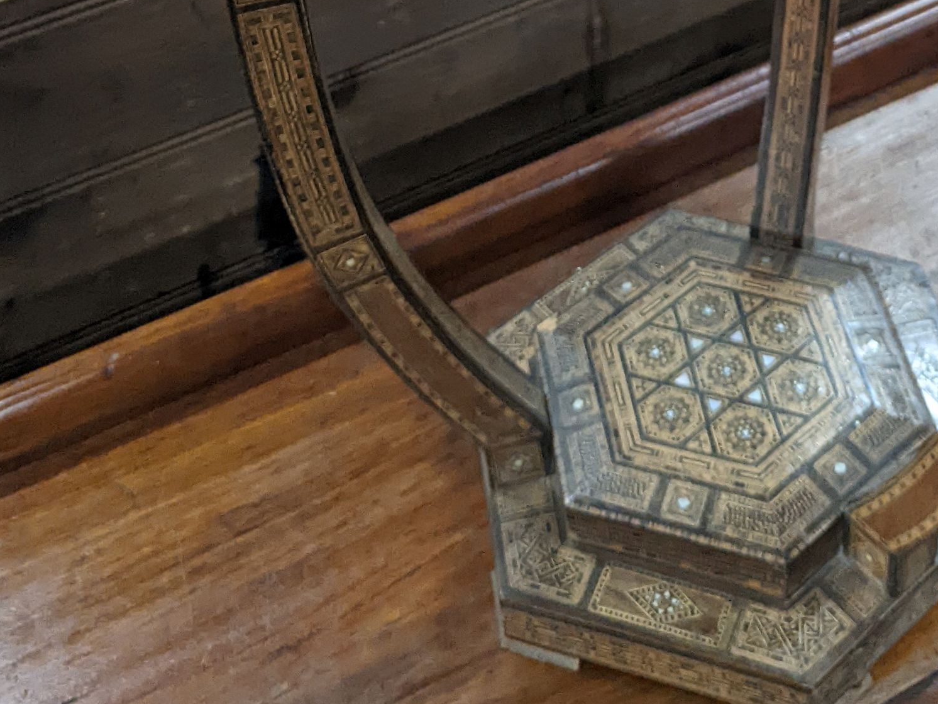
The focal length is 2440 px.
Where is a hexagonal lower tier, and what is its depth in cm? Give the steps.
Position in the image: (700, 553)
Edge pixels: (625, 667), (829, 245)
Size in the image = √((829 − 625)² + (667 − 245)²) = 469 px
True size ≈ 23.4 cm
Depth = focal length × true size ÷ size in the image = 2440 × 23.4 ÷ 469 = 121.7 cm
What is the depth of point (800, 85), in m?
1.329
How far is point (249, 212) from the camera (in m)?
1.513
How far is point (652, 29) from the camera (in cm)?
163.9
